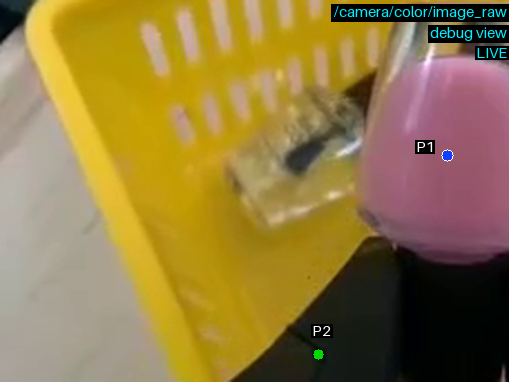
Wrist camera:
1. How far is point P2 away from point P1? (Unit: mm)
29 mm
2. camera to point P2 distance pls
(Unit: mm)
71 mm
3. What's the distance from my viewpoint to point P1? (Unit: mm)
84 mm
